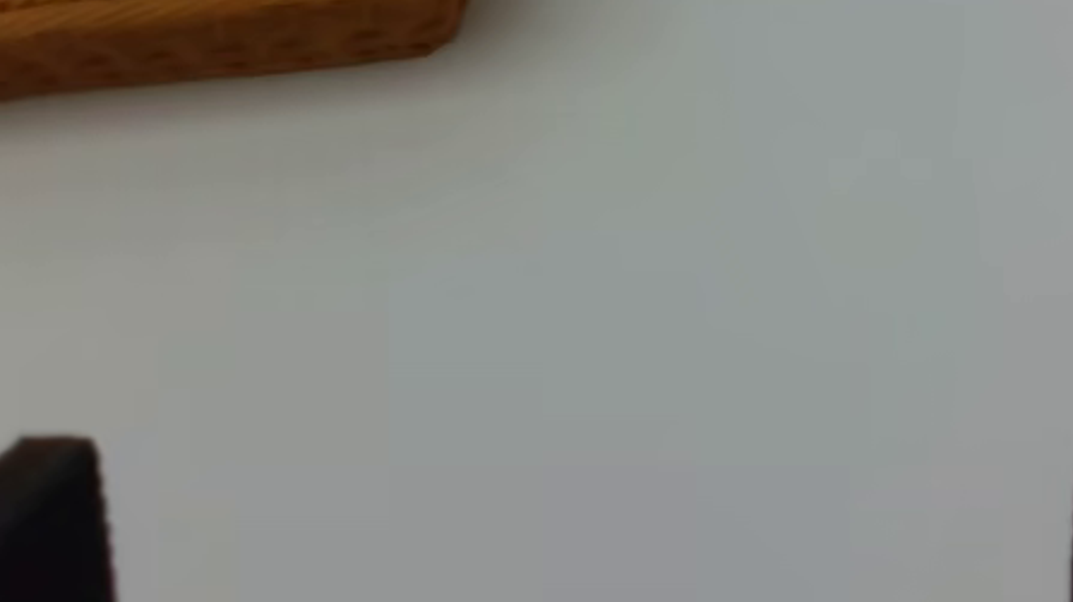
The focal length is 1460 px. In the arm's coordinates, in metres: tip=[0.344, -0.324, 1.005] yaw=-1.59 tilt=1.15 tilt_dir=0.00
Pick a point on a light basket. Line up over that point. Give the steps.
Light basket: at (133, 37)
Going straight down, the gripper lands: below the picture
Offset right in the picture ≈ -0.145 m
Offset up in the picture ≈ 0.317 m
Picture right, in the arm's axes = (cos(yaw), sin(yaw)) = (cos(-1.59), sin(-1.59)) = (-0.019, -1.000)
Picture up, in the arm's axes = (-sin(yaw), cos(yaw)) = (1.000, -0.019)
Move = offset right × picture right + offset up × picture up = -0.145 × (-0.019, -1.000) + 0.317 × (1.000, -0.019) = (0.320, 0.139) m
Target = tip + move = (0.344, -0.324) + (0.320, 0.139) = (0.664, -0.185) m
Length of the move = √(0.320² + 0.139²) = 0.349 m
Already lined up (within 0.02 m)? 0.349 ≥ 0.02, so no
